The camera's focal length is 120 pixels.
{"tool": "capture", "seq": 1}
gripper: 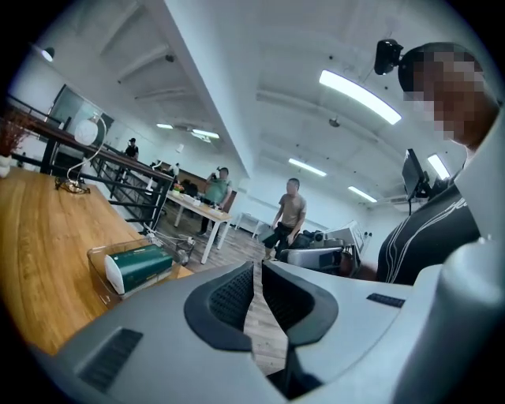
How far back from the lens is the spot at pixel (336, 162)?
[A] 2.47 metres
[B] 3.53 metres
[B] 3.53 metres
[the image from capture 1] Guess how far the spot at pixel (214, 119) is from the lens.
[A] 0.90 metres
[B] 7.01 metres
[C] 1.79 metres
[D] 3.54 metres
[C] 1.79 metres
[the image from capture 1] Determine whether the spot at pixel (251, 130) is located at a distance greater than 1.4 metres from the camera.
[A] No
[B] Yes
[B] Yes
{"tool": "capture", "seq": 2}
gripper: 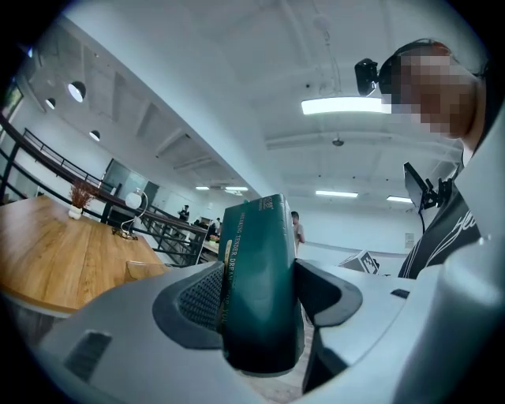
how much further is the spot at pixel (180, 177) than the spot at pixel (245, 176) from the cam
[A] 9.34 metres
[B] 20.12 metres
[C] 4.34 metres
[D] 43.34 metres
[C] 4.34 metres
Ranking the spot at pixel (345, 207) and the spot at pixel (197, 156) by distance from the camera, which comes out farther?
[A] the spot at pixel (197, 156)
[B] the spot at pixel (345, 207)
[A] the spot at pixel (197, 156)
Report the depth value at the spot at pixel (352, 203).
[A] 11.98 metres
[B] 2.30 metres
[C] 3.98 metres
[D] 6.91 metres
[C] 3.98 metres
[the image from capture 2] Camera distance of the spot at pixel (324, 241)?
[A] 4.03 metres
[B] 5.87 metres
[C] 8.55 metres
[A] 4.03 metres
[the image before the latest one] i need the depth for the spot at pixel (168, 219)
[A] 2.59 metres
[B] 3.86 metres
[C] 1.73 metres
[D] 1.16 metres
[A] 2.59 metres
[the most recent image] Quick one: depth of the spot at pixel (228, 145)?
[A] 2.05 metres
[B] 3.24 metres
[A] 2.05 metres
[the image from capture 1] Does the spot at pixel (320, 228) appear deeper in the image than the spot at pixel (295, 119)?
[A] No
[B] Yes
[B] Yes
